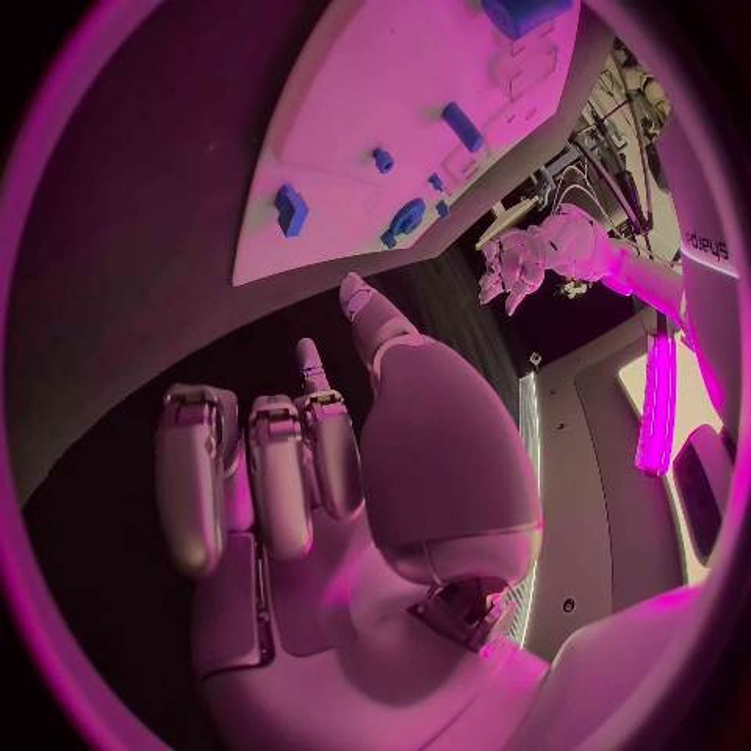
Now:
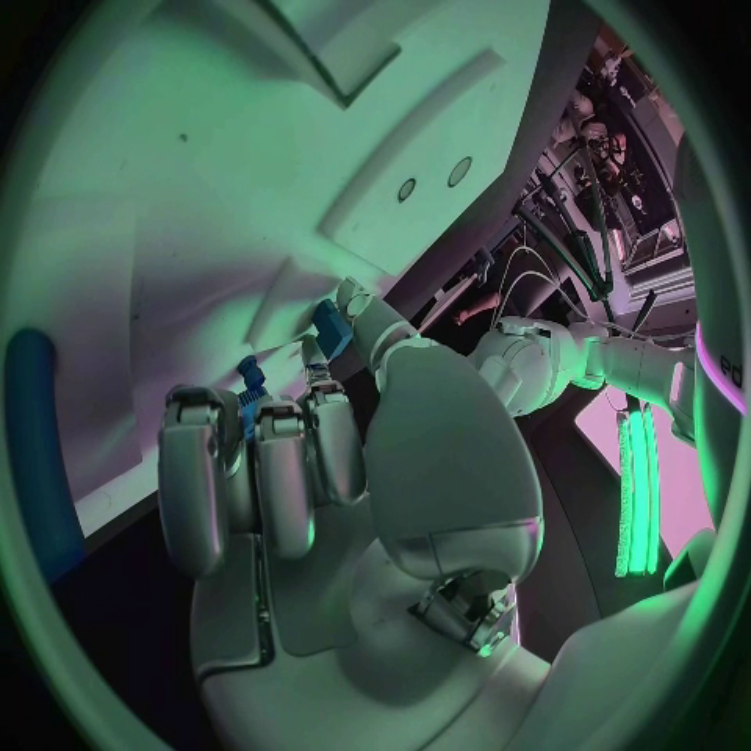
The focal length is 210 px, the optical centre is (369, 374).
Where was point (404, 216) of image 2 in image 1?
[506, 130]
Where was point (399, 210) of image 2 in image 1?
[506, 127]
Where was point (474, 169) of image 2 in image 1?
[537, 113]
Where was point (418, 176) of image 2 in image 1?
[515, 115]
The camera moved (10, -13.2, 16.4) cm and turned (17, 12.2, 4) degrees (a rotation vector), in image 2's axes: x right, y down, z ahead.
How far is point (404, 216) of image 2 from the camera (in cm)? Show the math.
In image 1: (506, 130)
Lens distortion: too large to triangulate
Depth ~ 11.6 cm
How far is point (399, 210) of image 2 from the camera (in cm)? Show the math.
In image 1: (506, 127)
Lens distortion: too large to triangulate
Depth ~ 10.6 cm
